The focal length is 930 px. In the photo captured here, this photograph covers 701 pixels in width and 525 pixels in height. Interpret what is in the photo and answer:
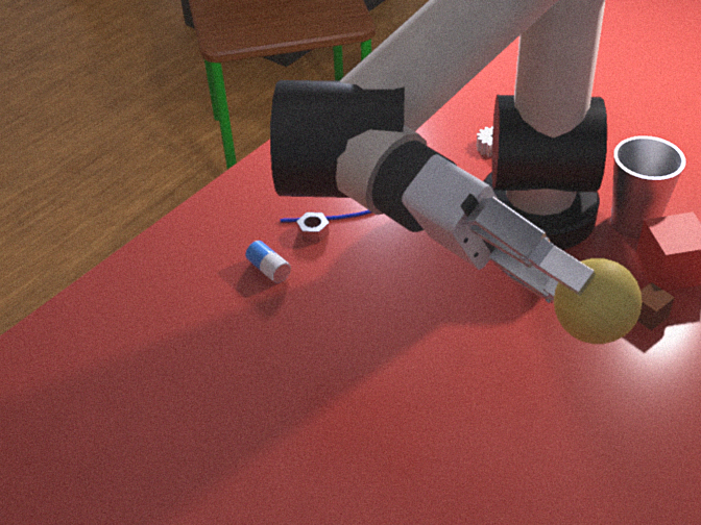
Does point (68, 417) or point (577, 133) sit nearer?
point (68, 417)

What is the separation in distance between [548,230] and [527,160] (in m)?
0.092

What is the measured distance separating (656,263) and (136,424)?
56.5cm

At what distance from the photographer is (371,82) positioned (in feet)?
2.694

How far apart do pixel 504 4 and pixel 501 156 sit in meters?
0.196

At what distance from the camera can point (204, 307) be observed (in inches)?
39.92

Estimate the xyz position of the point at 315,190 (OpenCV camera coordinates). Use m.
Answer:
(-0.031, -0.065, 0.835)

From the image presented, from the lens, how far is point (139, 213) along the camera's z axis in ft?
8.365

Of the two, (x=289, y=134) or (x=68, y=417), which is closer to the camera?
(x=289, y=134)

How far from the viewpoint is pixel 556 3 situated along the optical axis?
88.8 centimetres

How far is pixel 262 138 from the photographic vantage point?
9.108 feet

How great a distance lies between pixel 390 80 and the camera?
32.30 inches

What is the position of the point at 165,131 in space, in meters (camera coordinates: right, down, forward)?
(-0.554, -0.392, 2.815)

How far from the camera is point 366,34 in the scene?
2314 millimetres

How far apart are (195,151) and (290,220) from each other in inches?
66.90

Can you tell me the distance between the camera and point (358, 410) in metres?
0.906

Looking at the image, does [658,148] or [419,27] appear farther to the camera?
[658,148]
